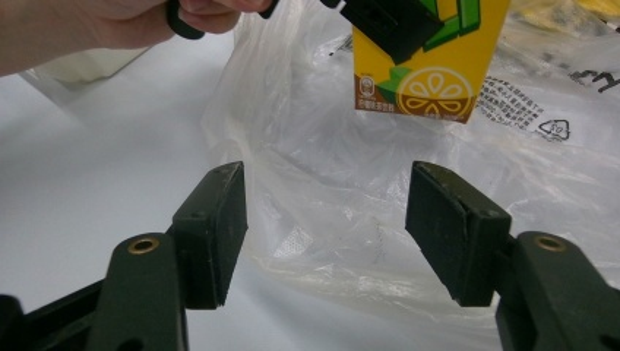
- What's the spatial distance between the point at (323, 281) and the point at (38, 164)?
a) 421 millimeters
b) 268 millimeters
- b) 268 millimeters
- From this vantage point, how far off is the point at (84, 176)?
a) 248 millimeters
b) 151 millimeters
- a) 248 millimeters
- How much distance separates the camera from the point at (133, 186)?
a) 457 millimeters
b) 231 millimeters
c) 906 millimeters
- b) 231 millimeters
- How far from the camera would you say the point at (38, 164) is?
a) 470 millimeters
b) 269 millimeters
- b) 269 millimeters
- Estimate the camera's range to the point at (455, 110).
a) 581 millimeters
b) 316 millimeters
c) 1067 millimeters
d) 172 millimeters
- d) 172 millimeters
